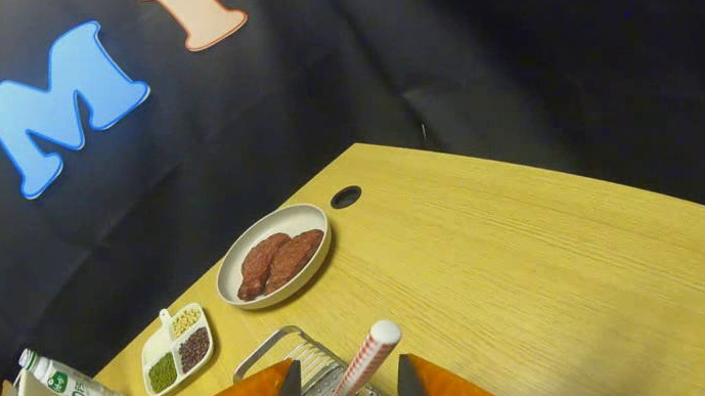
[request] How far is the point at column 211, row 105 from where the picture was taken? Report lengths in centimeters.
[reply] about 67.9 cm
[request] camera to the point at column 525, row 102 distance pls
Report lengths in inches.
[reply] about 26.0 in
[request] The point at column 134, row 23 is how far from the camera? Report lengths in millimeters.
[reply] about 544 mm
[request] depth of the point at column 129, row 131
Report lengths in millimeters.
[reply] about 573 mm
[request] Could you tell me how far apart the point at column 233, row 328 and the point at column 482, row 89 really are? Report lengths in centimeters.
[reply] about 74.6 cm
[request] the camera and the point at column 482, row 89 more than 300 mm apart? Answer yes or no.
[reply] yes
